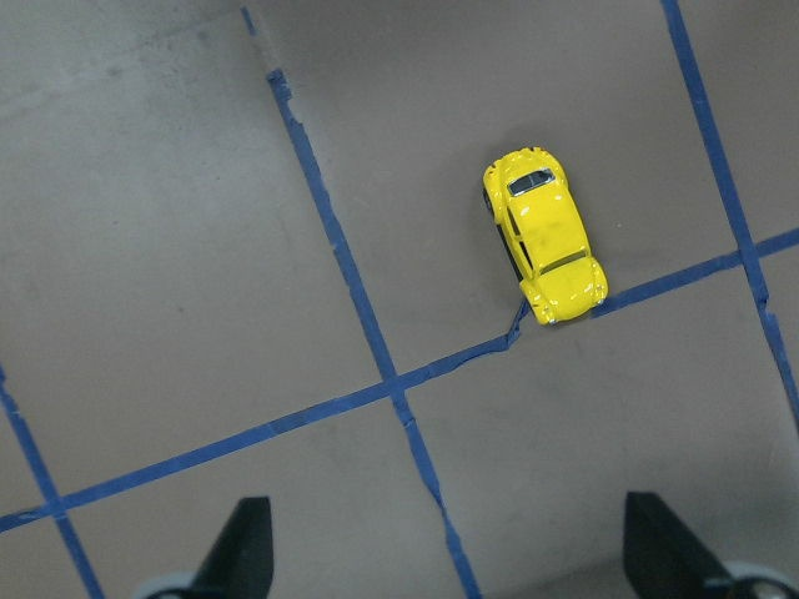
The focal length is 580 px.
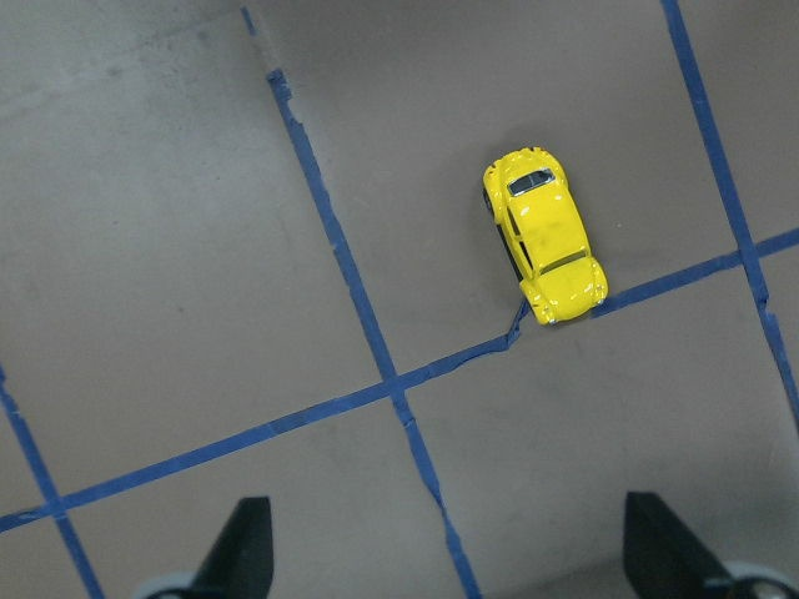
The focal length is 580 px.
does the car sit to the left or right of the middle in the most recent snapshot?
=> right
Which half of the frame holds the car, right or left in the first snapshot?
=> right
